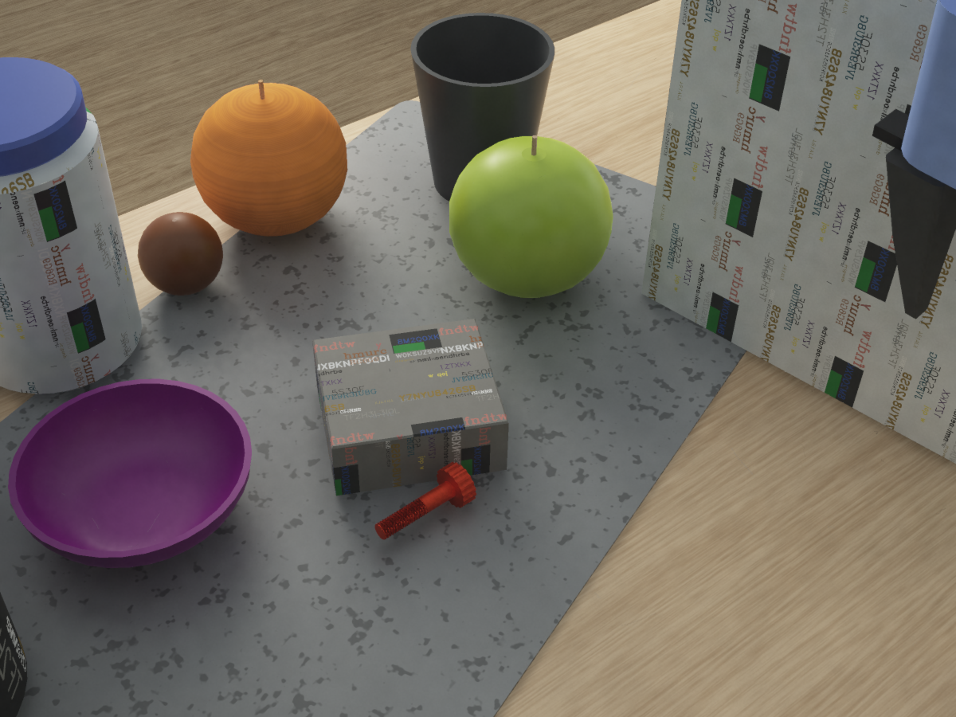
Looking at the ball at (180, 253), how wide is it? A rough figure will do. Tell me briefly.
42 millimetres wide.

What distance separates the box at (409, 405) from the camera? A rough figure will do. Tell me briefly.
Depth: 560 millimetres.

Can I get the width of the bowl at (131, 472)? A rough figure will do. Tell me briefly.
Something like 100 millimetres.

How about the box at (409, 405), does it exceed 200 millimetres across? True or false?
false

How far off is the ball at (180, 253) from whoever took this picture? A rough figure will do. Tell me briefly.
Close to 631 millimetres.

